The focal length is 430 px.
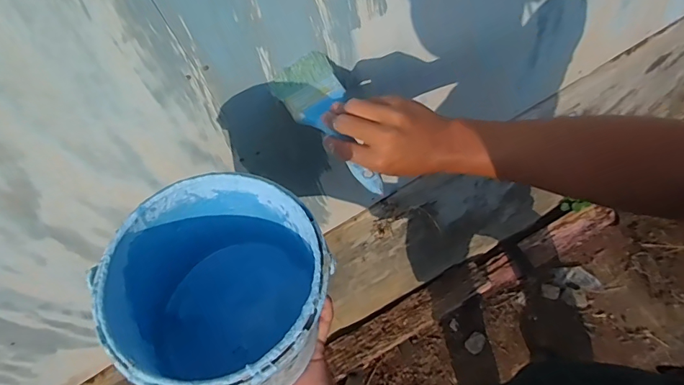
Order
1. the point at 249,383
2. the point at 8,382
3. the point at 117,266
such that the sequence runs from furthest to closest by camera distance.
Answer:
the point at 8,382
the point at 117,266
the point at 249,383

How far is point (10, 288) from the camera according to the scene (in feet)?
1.773

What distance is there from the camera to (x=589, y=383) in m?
0.379

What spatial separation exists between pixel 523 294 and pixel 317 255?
1324mm

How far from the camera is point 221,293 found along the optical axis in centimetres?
43.5

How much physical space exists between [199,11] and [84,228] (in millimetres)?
310

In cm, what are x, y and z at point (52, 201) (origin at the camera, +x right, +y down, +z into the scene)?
(-32.2, 0.9, 47.4)

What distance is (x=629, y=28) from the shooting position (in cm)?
87.7

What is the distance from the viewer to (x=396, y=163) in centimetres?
43.6

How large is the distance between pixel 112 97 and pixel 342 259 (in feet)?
2.132

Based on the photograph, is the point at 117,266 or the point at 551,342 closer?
the point at 117,266

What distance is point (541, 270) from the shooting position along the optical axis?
1.475 m

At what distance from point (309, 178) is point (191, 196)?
1.135 feet

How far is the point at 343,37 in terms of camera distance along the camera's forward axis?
0.513 m

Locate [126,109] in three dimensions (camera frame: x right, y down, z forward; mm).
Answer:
(-224, -87, 437)

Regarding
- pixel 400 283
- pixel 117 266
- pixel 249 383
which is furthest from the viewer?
pixel 400 283

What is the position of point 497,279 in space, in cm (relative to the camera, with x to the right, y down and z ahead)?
(51.6, 28.5, 147.8)

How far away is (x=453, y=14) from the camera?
0.598 metres

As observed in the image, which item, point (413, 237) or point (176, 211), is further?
point (413, 237)

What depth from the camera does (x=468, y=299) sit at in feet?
4.530

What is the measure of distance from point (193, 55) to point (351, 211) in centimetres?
49.7

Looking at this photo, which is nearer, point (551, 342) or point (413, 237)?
point (413, 237)

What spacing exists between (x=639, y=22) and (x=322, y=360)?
930 mm
